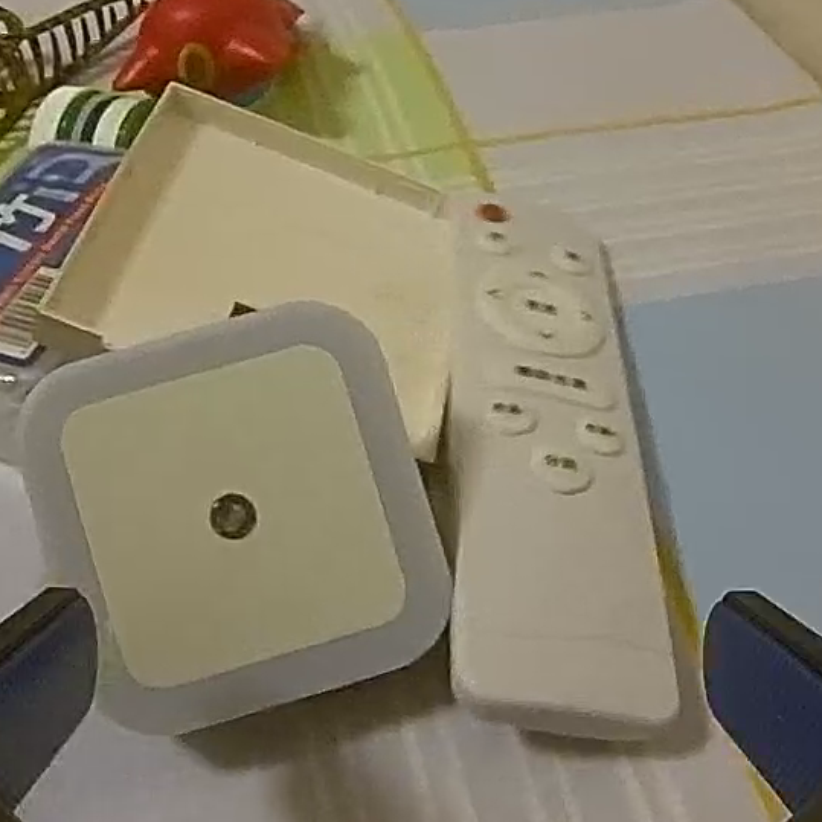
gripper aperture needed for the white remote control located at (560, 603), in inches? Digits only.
1.5
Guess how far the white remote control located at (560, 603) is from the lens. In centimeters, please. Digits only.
19.7
